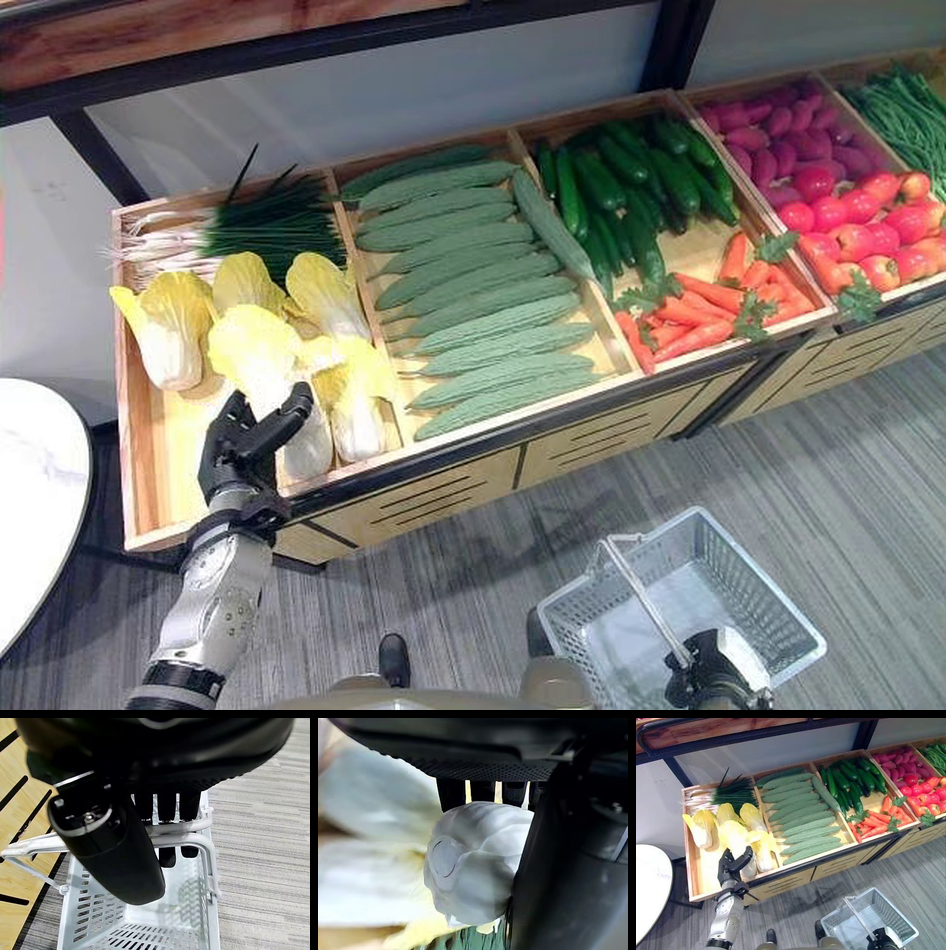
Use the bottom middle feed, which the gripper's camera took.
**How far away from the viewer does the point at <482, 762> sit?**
6.4 cm

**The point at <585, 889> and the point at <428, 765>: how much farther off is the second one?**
2.7 cm

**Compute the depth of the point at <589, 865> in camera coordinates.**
4.2 cm

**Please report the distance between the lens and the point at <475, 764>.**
6.7 cm

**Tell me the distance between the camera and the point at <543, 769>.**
6.5 cm

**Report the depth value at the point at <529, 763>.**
6.1 cm

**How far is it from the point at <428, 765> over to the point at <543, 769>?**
4.0 cm

